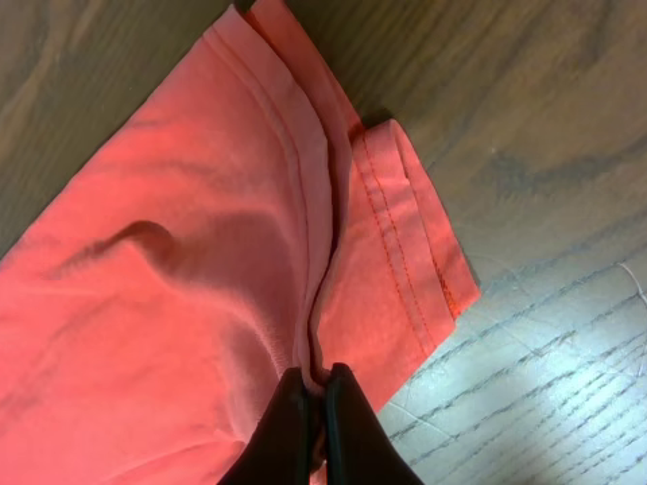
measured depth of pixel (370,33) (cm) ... 18.0
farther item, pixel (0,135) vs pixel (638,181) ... pixel (0,135)
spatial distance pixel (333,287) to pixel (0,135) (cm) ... 20.1
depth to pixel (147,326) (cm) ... 22.5
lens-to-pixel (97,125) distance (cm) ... 21.8
